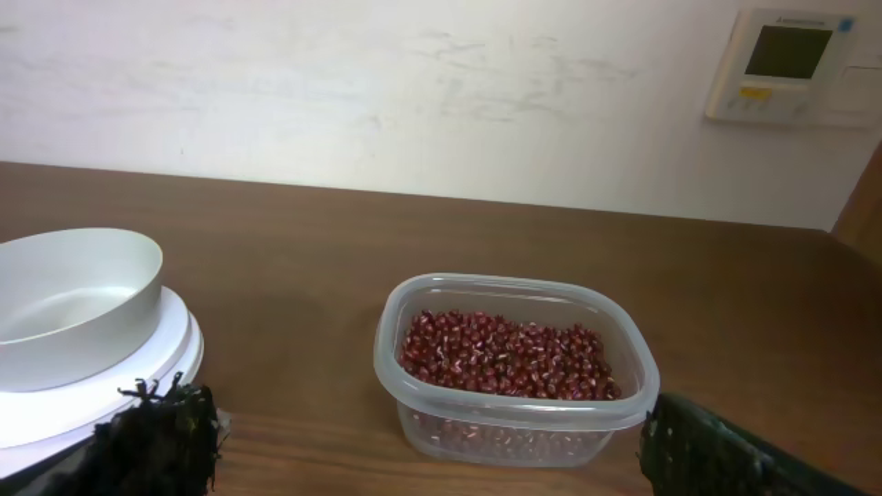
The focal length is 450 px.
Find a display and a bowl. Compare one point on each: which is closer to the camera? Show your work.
Display: pixel (791, 47), depth ≈ 52.3 cm
Bowl: pixel (80, 287), depth ≈ 31.5 cm
Comparison: 31.5 < 52.3
Answer: bowl
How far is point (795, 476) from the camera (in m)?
0.060
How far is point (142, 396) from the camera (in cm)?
25.5
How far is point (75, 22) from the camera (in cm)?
53.5
